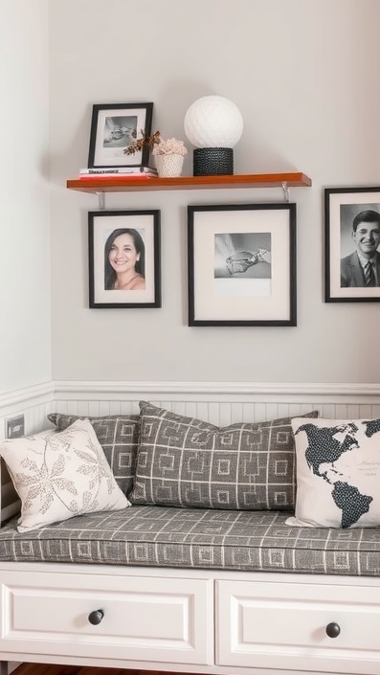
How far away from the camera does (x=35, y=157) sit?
3603 millimetres

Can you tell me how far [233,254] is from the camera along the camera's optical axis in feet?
11.7

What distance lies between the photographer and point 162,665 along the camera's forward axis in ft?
9.66

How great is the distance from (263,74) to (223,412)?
1287 millimetres

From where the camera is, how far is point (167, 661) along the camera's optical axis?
2934 millimetres

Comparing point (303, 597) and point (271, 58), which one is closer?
point (303, 597)

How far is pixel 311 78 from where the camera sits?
137 inches

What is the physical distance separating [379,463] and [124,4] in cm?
201

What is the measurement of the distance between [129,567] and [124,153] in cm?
155

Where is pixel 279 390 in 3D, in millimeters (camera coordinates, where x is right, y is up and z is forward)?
(341, -199, 3528)

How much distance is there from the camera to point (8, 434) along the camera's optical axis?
3.31 meters

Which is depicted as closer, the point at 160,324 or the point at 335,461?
the point at 335,461

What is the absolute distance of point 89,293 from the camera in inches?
147

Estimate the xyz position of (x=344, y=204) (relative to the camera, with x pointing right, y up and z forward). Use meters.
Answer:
(0.57, 0.49, 3.46)

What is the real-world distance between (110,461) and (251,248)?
0.96 m

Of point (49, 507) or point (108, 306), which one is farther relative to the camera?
point (108, 306)

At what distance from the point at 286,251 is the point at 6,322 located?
3.50 ft

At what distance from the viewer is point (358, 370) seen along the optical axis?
348 cm

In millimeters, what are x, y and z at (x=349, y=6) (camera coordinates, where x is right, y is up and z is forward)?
(588, 1217, 3447)

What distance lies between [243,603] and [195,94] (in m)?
1.89

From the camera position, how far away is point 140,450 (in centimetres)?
340
